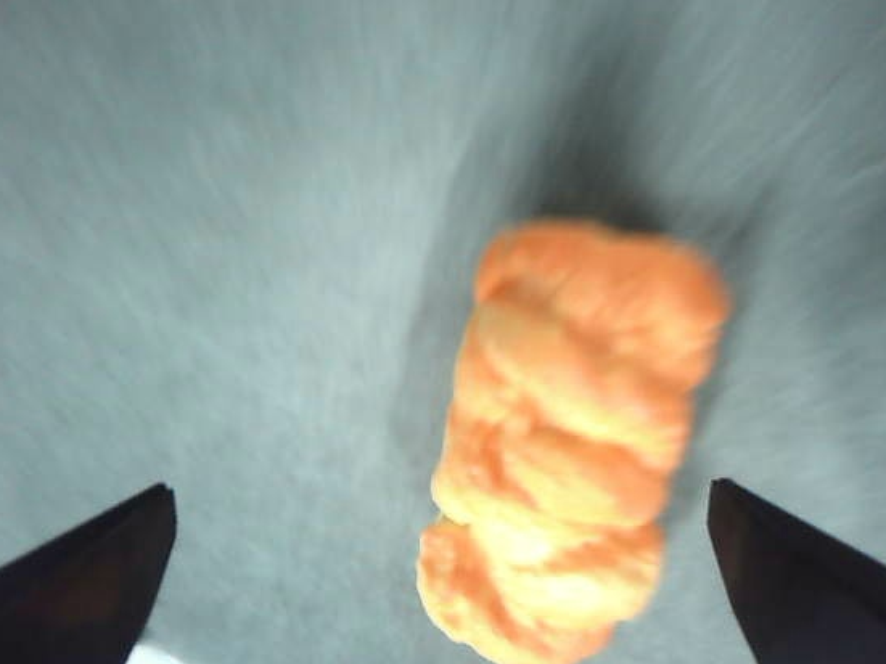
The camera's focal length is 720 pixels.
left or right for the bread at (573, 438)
right
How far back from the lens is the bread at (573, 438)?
0.155 m
